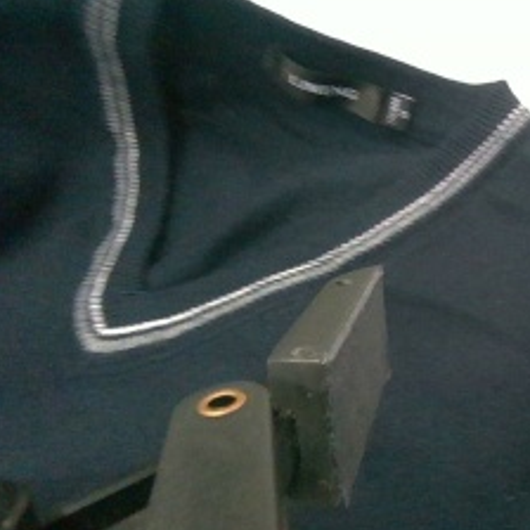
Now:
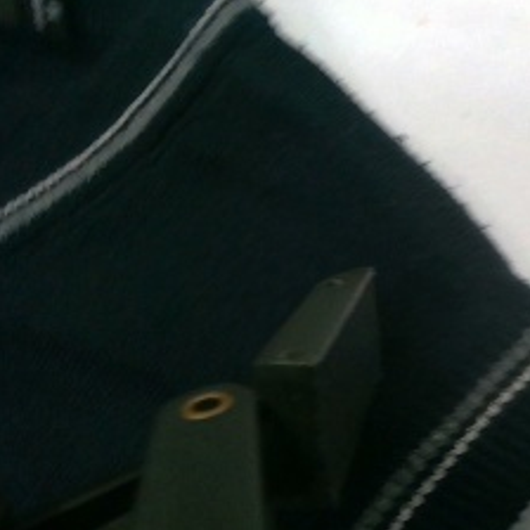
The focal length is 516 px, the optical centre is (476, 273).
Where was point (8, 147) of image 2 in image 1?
[375, 190]
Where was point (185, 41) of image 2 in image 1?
[485, 134]
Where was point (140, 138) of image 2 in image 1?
[457, 188]
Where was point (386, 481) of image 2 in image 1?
out of view
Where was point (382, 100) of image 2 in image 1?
out of view
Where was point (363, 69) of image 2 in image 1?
out of view
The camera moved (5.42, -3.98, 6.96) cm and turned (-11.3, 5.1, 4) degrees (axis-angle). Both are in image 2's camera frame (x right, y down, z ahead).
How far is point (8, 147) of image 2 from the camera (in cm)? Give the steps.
Match in image 1: (375, 190)
Lens distortion: too large to triangulate
Depth: about 11.4 cm
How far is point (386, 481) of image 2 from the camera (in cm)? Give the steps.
Match in image 1: out of view, so can't triangulate
Depth: about 8.1 cm
